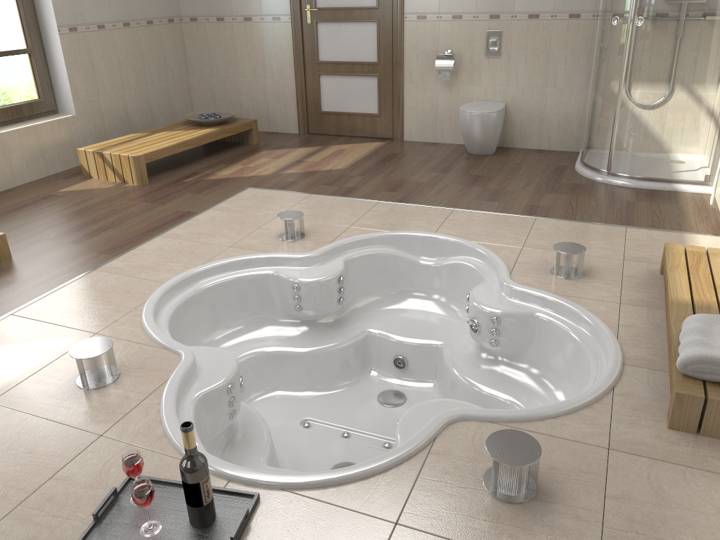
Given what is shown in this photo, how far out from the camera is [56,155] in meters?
4.93

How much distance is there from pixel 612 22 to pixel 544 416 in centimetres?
309

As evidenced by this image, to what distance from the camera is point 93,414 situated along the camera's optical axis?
6.87 feet

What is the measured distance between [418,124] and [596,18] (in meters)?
1.64

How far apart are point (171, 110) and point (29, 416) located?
4558mm

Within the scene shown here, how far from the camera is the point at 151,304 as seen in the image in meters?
2.78

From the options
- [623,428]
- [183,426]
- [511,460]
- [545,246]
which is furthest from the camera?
[545,246]

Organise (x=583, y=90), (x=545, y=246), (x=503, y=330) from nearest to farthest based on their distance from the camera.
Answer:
(x=503, y=330), (x=545, y=246), (x=583, y=90)

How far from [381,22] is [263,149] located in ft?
4.88

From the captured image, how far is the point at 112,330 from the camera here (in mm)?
2617

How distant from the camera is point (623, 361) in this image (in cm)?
230

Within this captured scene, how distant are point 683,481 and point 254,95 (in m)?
5.25

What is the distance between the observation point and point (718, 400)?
1853 millimetres

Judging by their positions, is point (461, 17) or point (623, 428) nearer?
point (623, 428)

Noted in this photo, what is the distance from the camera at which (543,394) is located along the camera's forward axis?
2755 millimetres

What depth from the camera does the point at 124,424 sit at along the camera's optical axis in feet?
6.70

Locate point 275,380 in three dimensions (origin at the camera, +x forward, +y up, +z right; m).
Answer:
(3.25, -0.58, -0.44)

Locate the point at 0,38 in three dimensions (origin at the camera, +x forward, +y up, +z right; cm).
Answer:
(456, 169, -263)

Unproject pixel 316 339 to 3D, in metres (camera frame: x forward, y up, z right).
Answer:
(3.27, -0.36, -0.23)

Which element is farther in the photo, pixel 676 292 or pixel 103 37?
pixel 103 37

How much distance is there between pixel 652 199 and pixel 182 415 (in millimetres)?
3216

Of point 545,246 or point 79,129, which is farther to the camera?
point 79,129

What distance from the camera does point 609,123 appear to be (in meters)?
4.22
